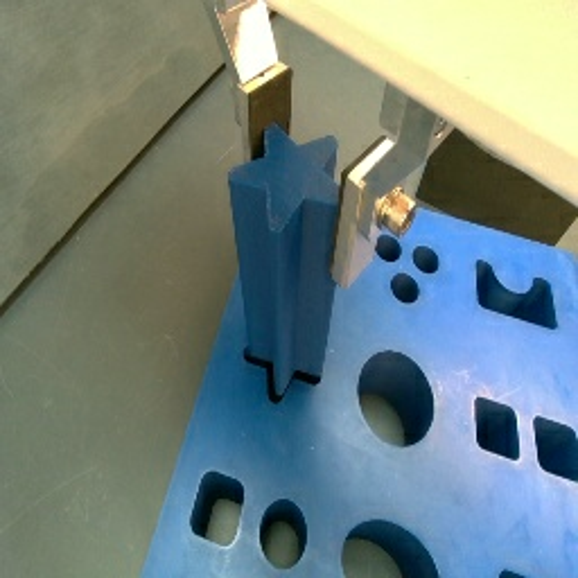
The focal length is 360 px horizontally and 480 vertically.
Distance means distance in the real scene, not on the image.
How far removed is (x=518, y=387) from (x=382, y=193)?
0.525 ft

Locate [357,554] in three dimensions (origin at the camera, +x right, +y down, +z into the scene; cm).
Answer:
(4.5, 11.6, 20.7)

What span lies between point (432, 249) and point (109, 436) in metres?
0.239

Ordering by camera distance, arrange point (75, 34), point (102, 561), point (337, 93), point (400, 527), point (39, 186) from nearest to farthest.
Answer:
point (400, 527) < point (102, 561) < point (39, 186) < point (75, 34) < point (337, 93)

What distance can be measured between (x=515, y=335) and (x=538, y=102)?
0.635 ft

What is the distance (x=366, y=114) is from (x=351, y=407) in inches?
11.32

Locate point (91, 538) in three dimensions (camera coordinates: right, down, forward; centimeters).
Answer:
(-11.2, 10.9, 20.6)

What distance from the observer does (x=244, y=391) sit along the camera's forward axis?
19.7cm

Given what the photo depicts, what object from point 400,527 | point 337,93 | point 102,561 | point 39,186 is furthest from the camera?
point 337,93

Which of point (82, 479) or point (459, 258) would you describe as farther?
point (459, 258)

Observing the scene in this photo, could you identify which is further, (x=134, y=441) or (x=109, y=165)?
(x=109, y=165)

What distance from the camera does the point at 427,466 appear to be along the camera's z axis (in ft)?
0.599

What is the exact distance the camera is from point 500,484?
18.0 centimetres

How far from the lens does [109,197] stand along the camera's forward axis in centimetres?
32.5

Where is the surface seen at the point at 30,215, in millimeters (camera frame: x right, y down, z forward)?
(-201, -45, 279)

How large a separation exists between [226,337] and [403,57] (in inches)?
6.36

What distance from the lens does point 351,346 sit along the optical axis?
211 mm

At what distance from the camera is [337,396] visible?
197 millimetres

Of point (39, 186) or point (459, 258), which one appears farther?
point (39, 186)

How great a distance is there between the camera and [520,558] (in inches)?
6.52

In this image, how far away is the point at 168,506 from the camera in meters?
0.170

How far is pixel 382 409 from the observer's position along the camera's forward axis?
0.794 ft

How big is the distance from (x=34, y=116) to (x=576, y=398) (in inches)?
16.10
